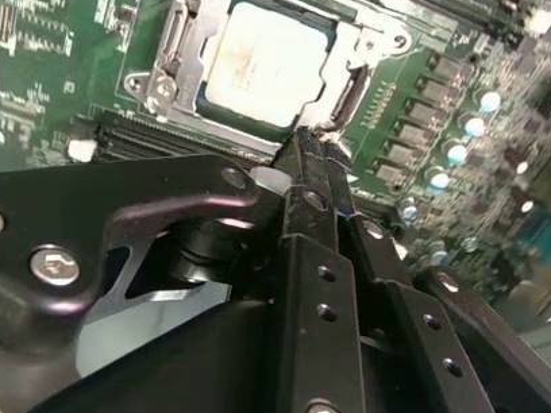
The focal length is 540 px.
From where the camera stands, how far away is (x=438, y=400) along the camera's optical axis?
76 millimetres

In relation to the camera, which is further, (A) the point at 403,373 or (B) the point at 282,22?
(B) the point at 282,22

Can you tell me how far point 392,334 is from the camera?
0.306 ft

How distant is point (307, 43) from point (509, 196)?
0.124m

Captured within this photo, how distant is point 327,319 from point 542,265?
8.46 inches

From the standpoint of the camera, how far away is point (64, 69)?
0.217m

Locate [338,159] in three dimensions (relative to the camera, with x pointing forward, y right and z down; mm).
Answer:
(157, 18, -14)

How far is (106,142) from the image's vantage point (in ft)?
0.743

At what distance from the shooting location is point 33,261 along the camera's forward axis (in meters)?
0.068

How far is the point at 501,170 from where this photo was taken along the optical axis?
0.805 feet

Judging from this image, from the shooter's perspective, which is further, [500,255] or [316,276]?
[500,255]

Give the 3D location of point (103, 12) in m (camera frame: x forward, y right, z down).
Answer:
(0.205, -0.067, -0.075)

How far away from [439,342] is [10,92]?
8.06 inches

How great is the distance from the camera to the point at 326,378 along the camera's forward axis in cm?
6.9

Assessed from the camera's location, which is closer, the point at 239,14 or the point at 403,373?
the point at 403,373

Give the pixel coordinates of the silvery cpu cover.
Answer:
(182,22)

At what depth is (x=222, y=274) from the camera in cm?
11.2

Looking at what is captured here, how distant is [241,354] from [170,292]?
3.5 centimetres
